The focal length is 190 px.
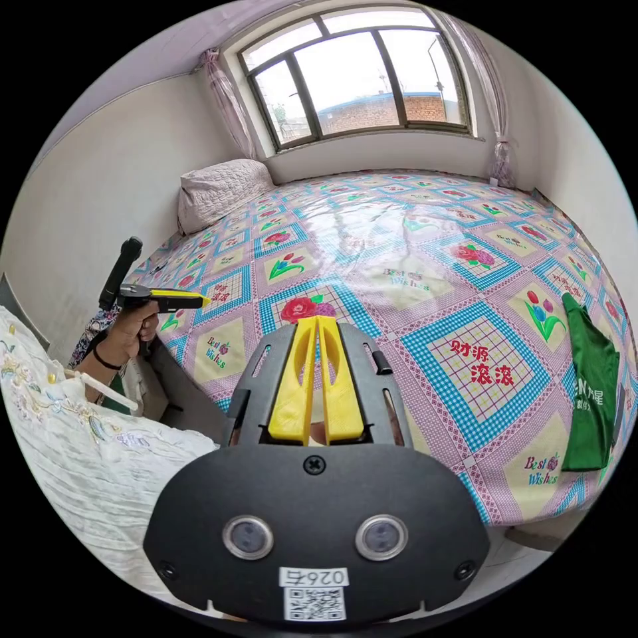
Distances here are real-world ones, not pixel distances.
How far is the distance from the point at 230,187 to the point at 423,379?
218.0 centimetres

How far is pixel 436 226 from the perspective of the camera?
0.56 meters

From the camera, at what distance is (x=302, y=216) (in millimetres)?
898

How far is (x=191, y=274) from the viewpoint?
2.833 feet

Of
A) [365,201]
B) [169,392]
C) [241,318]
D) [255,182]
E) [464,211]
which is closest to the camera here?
[241,318]

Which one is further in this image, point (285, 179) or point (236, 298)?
point (285, 179)

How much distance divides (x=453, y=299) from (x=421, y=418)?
273 millimetres

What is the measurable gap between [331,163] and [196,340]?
6.483 ft

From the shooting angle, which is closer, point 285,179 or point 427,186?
point 427,186

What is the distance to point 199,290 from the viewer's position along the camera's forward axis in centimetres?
69.7

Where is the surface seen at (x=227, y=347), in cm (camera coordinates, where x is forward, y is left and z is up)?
(45.0, 23.6, -6.8)

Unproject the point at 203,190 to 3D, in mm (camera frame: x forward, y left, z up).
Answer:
(1328, 1107, 1256)

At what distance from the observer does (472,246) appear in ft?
1.47

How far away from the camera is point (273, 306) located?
0.49 m

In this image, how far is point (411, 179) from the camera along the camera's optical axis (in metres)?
1.03

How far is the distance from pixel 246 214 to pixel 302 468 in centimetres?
166.5

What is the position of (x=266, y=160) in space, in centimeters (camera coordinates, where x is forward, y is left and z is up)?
(166.5, 61.4, 189.0)

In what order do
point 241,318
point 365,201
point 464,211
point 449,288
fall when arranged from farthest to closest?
point 365,201
point 464,211
point 241,318
point 449,288

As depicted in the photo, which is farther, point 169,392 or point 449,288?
point 169,392

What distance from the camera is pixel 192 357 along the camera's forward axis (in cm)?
46.7

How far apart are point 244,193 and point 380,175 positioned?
53.88 inches

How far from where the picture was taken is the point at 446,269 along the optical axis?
0.42 m

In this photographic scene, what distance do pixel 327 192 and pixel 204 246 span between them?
0.95 m
